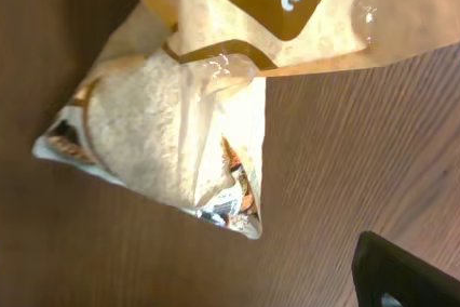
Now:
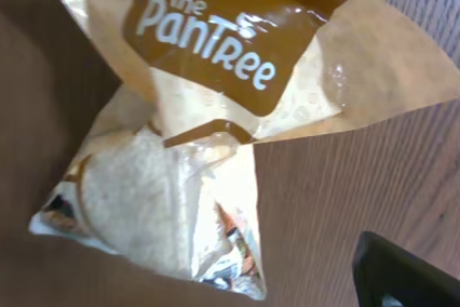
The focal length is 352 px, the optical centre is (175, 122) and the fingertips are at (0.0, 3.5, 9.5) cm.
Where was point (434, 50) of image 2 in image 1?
out of view
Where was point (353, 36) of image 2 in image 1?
out of view
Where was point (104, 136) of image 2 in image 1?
[114, 60]
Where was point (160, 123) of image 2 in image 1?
[177, 40]
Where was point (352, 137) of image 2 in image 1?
[369, 84]
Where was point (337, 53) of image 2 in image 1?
out of view
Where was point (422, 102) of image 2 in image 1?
[457, 36]
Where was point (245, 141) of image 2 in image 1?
[264, 67]
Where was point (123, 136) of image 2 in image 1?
[134, 61]
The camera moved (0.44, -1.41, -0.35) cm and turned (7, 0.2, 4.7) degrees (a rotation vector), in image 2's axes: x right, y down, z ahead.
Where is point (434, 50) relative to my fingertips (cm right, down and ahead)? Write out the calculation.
In image 1: out of view, so can't triangulate
Estimated depth ~ 10.1 cm
Right of the camera ~ 7.6 cm
Down from the camera ~ -2.1 cm
From the fingertips = (right, down, depth) - fingertips = (7.6, -2.1, 10.1) - (0.0, 3.5, 9.5) = (7.6, -5.6, 0.6) cm
Would the fingertips close on that exact spot? no
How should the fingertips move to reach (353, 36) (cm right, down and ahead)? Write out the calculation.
In image 1: out of view, so can't triangulate
Estimated depth ~ 12.0 cm
Right of the camera = (x - centre x) * depth / focal length = (353 - 175) * 12.0 / 352 = 6.1 cm
Down from the camera = (y - centre y) * depth / focal length = (36 - 122) * 12.0 / 352 = -2.9 cm
From the fingertips = (right, down, depth) - fingertips = (6.1, -2.9, 12.0) - (0.0, 3.5, 9.5) = (6.1, -6.4, 2.5) cm
Would the fingertips close on that exact spot? no
